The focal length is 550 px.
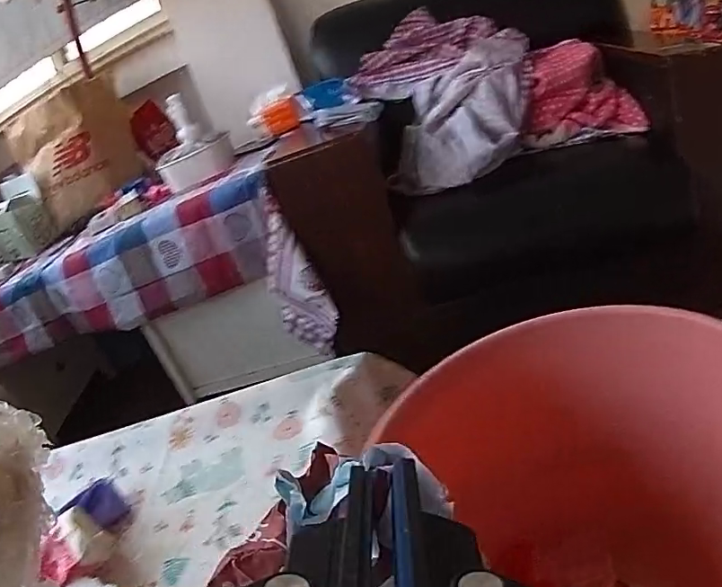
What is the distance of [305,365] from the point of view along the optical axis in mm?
1180

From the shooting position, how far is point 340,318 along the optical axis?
40.74 inches

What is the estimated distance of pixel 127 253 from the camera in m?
1.044

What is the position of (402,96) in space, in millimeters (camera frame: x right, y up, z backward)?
(97, 472, -1266)

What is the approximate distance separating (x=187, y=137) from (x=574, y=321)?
1.109 metres

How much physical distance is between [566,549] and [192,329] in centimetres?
96.5

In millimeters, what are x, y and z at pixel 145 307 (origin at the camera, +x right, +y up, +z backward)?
(-449, -25, -1095)

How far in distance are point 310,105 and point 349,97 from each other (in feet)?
0.336

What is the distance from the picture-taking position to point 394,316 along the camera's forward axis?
102.7 cm

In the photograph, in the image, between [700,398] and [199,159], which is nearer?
[700,398]

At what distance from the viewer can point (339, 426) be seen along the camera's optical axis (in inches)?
13.52

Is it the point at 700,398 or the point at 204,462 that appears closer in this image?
the point at 700,398

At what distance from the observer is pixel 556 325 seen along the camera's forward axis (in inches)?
12.23

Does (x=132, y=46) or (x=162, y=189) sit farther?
(x=132, y=46)

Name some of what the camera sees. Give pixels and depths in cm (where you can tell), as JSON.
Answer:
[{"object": "pink bin", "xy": [629, 454], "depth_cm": 32.6}, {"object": "crumpled colourful wrapper", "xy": [327, 485]}]

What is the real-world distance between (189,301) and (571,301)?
2.466 feet

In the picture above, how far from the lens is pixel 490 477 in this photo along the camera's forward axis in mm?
330

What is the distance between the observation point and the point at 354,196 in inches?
36.96
